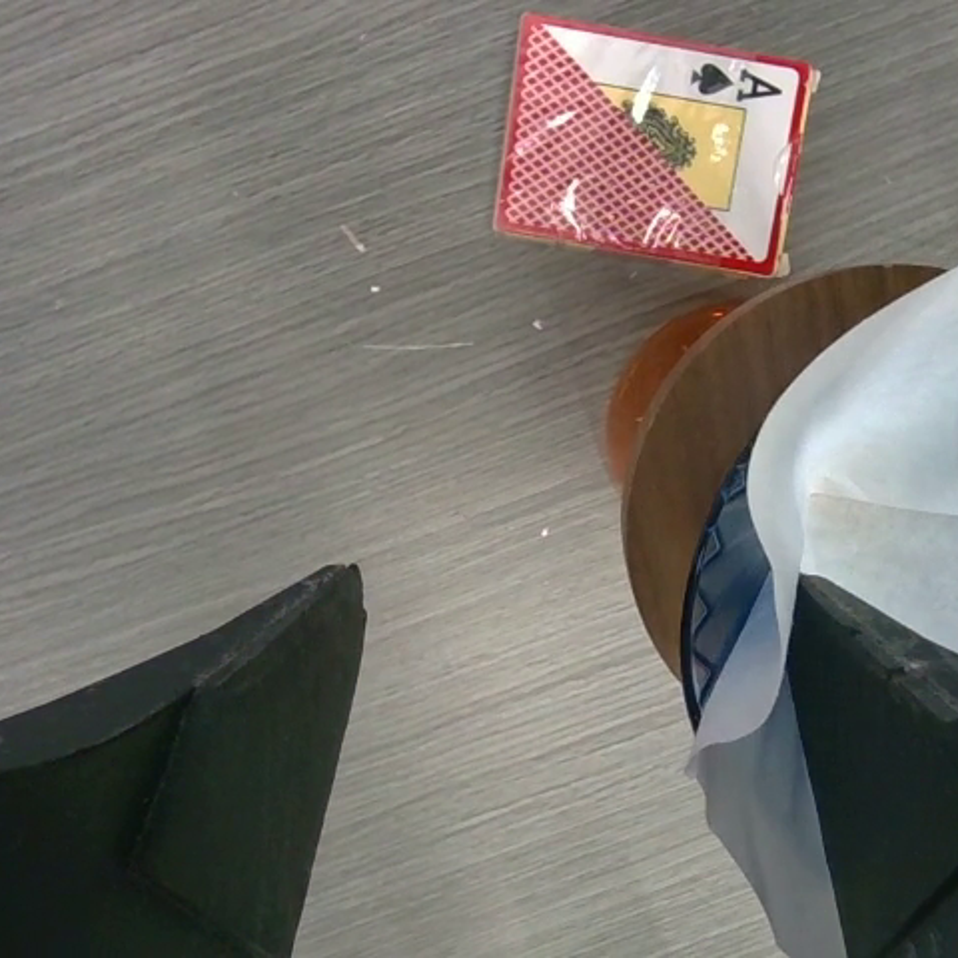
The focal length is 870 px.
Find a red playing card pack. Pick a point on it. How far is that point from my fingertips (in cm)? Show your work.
Where the fingertips would meet: at (569, 588), depth: about 14.9 cm
Red playing card pack: at (657, 120), depth: about 26.6 cm
Ahead = object depth - fingertip depth = 26.6 - 14.9 = 11.7 cm
Right of the fingertips: about 2.5 cm
Down from the fingertips: about -13.0 cm
Straight-line distance = sqrt(ahead^2 + right^2 + down^2) = sqrt(11.7^2 + 2.5^2 + (-13.0)^2) = 17.7 cm
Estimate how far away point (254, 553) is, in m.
0.306
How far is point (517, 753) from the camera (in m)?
0.326
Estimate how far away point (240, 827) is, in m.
0.096
